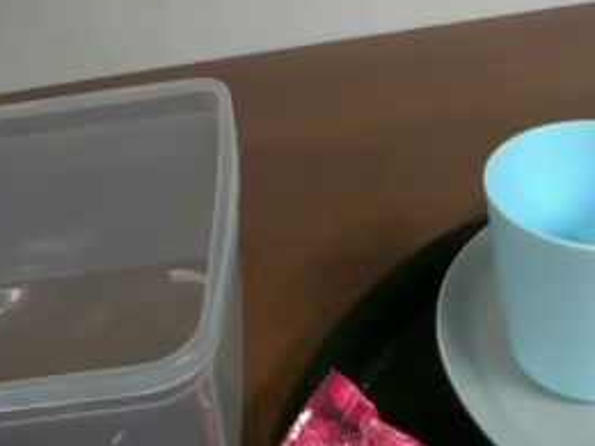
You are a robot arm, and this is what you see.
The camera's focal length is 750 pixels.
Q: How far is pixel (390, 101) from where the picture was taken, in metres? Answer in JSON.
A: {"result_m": 0.519}
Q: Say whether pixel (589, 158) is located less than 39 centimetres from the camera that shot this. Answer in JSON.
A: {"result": true}
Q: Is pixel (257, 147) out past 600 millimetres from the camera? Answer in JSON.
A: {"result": false}
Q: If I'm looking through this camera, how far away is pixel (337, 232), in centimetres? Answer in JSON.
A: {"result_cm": 40.7}
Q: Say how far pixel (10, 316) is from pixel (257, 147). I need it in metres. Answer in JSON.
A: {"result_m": 0.192}
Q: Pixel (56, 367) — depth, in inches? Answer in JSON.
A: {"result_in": 13.7}
